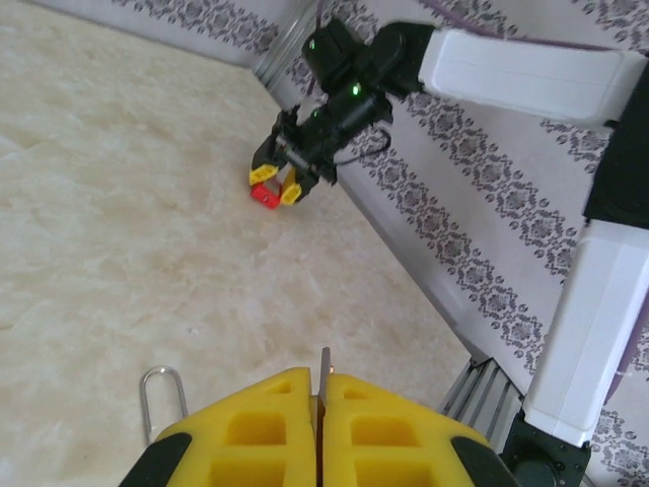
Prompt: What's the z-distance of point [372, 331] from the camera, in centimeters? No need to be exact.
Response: Approx. 53 cm.

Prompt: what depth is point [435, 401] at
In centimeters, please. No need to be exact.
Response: Approx. 52 cm.

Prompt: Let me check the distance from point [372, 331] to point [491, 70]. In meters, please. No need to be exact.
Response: Approx. 0.33 m.

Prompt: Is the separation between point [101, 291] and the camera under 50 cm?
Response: Yes.

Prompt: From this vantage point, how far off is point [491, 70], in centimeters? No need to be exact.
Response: Approx. 36 cm.

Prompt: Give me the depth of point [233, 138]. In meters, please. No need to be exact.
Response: Approx. 0.61 m.

